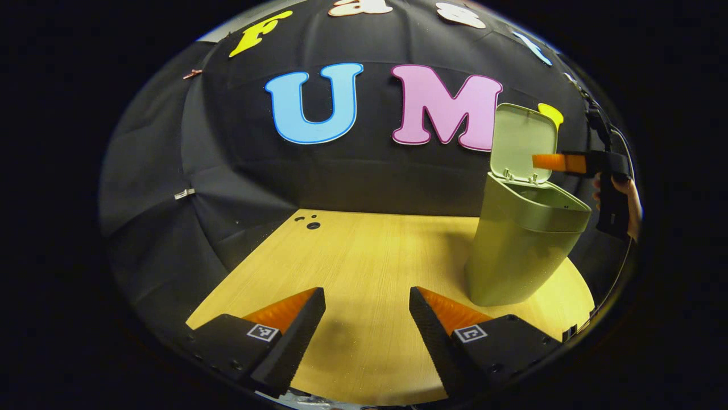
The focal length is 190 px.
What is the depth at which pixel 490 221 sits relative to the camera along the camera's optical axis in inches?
11.69

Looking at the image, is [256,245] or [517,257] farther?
[256,245]

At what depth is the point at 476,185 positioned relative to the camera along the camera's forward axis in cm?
54.3

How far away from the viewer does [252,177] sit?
26.10 inches

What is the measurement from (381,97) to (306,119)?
0.252 meters

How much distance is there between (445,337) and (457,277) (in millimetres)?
407

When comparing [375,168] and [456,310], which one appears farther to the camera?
[375,168]

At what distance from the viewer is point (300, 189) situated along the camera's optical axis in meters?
0.697

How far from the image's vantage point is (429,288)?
385 millimetres

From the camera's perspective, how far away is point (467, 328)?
0.067 meters

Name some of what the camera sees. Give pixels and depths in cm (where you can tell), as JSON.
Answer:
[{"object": "wooden table", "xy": [364, 256], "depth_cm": 51.7}, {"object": "green garbage bin", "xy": [523, 245]}]

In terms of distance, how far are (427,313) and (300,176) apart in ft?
2.167

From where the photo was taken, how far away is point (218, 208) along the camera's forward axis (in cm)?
61.9

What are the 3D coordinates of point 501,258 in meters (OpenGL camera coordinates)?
(0.231, -0.094, -0.236)

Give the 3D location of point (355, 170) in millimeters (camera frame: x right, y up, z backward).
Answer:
(-33, 153, -605)

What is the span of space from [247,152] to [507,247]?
2.826 ft

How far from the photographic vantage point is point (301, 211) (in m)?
0.806

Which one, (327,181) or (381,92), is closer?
(381,92)
